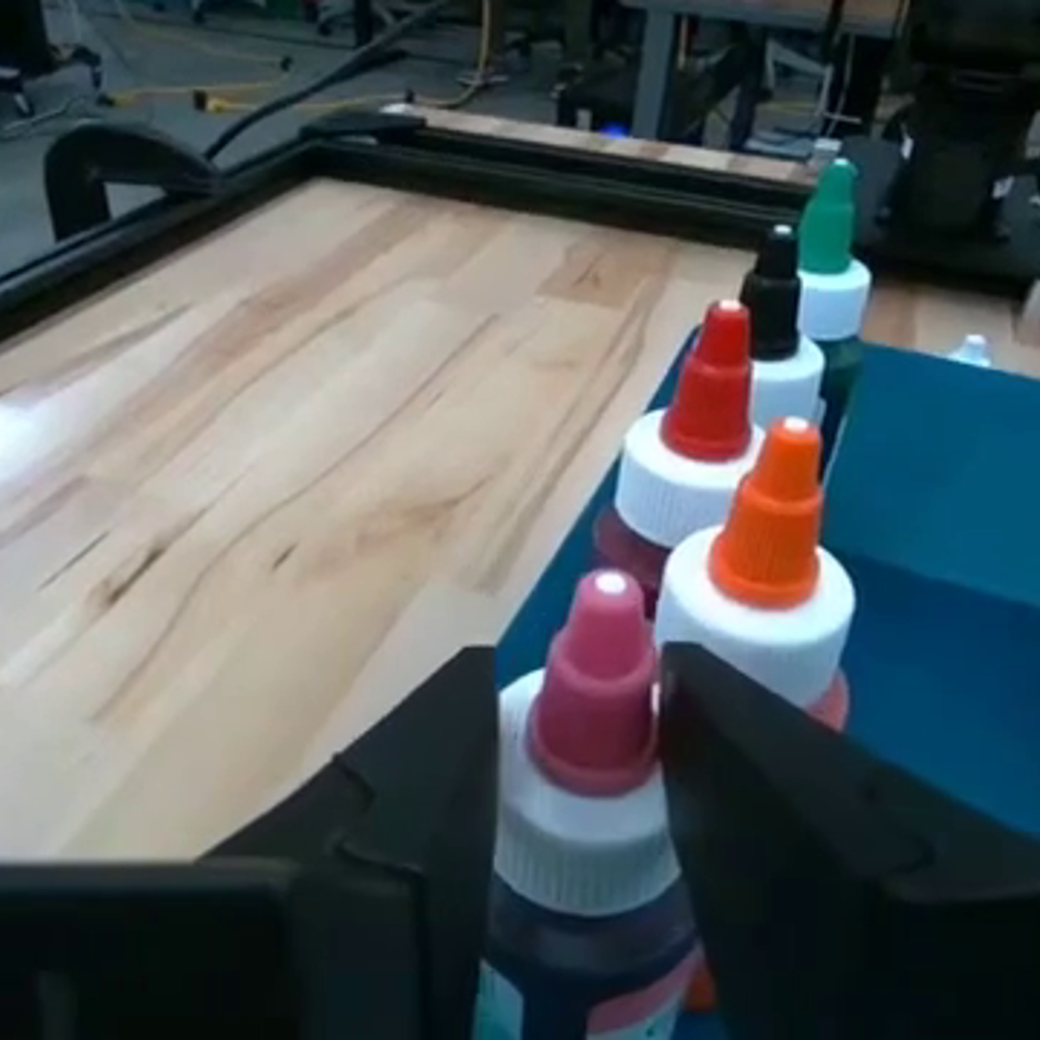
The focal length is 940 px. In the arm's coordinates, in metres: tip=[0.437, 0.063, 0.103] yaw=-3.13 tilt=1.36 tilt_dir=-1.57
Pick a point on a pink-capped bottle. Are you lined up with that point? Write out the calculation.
Pink-capped bottle: pixel (587, 758)
Where the gripper would land if lowered vertically: (586, 692)
Gap right in the image ≈ -0.001 m
Gap up in the image ≈ -0.012 m
Image right, in the arm's axes = (cos(yaw), sin(yaw)) = (cos(-3.13), sin(-3.13)) = (-1.000, -0.012)
Image up, in the arm's axes = (-sin(yaw), cos(yaw)) = (0.012, -1.000)
Move = gap right · image right + gap up · image up = -0.001 · (-1.000, -0.012) + (-0.012) · (0.012, -1.000) = (0.001, 0.012) m
Goal = tip + move = (0.437, 0.063) + (0.001, 0.012) = (0.438, 0.075) m
Distance to move = √(0.001² + 0.012²) = 0.012 m
Lined up (within 0.02 m)? 0.012 < 0.02, so yes
